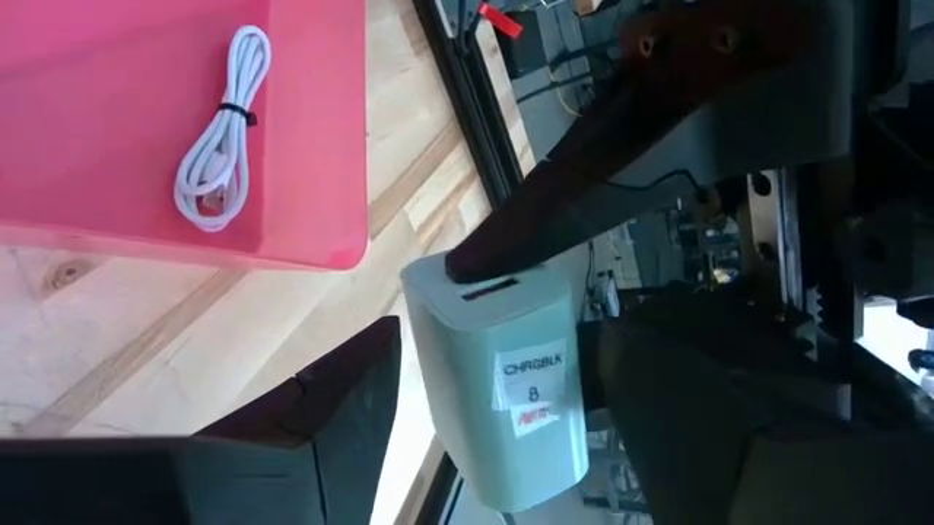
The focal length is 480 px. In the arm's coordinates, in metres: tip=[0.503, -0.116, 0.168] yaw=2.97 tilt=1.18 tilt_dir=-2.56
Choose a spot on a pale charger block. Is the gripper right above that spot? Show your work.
Pale charger block: at (514, 382)
Going straight down, the gripper lands at: (109, 374)
Gap right in the picture ≈ -0.017 m (measured in the arm's xy plane; from this camera angle, the point appears right of the landing spot)
Gap up in the picture ≈ -0.010 m
Picture right, in the arm's axes = (cos(yaw), sin(yaw)) = (cos(2.97), sin(2.97)) = (-0.985, 0.171)
Picture up, in the arm's axes = (-sin(yaw), cos(yaw)) = (-0.171, -0.985)
Move = gap right · picture right + gap up · picture up = -0.017 · (-0.985, 0.171) + (-0.010) · (-0.171, -0.985) = (0.018, 0.007) m
Target = tip + move = (0.503, -0.116) + (0.018, 0.007) = (0.521, -0.109) m
Length of the move = √(0.018² + 0.007²) = 0.019 m
Lined up (within 0.02 m)? 0.019 < 0.02, so yes
